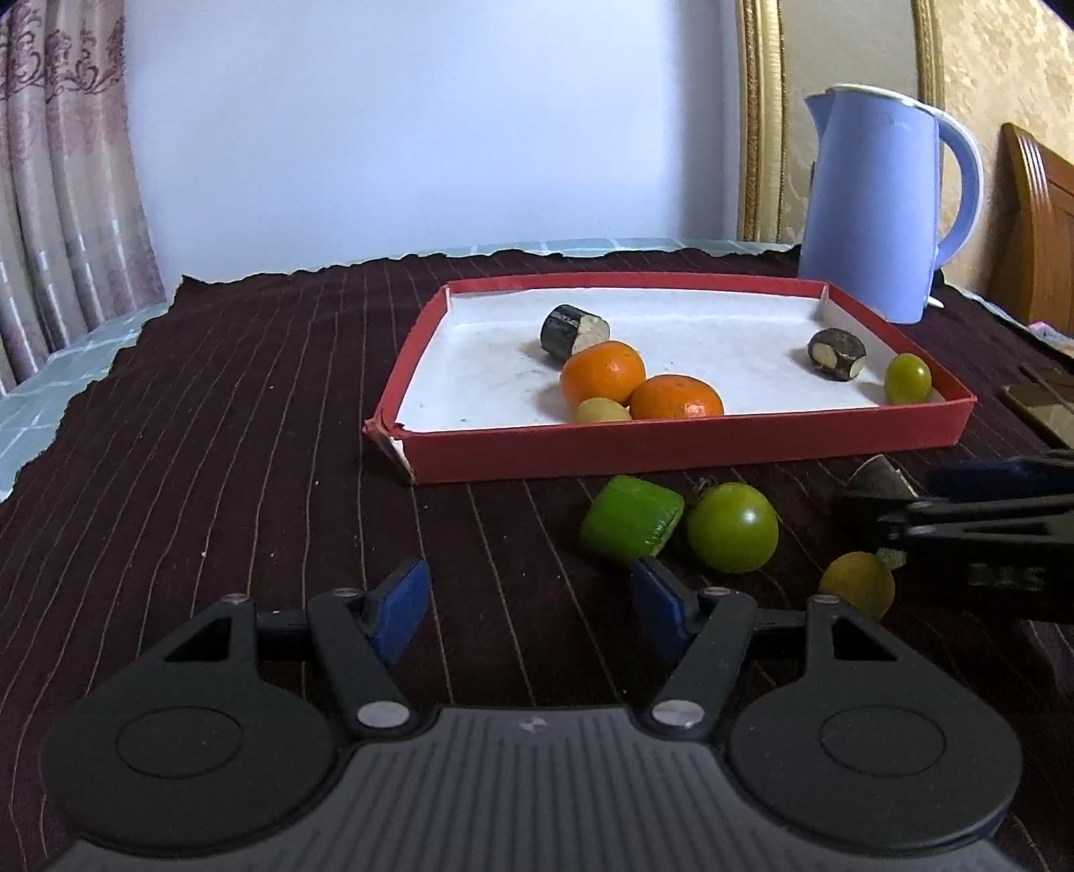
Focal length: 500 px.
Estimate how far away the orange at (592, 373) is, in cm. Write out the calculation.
Physical size: about 4.1 cm
Endpoints: (560, 376), (644, 370)
Apparent size = sqrt((644 - 560)^2 + (376 - 370)^2) = 84 px
Depth = focal length * physical size / apparent size = 500 * 4.1 / 84 = 24.4 cm
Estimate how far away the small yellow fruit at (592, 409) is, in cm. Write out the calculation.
Physical size: about 2.2 cm
Endpoints: (575, 411), (624, 407)
Apparent size = sqrt((624 - 575)^2 + (411 - 407)^2) = 49 px
Depth = focal length * physical size / apparent size = 500 * 2.2 / 49 = 22.4 cm
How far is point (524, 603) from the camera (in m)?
0.17
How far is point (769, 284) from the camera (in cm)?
35.4
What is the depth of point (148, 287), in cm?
86.4
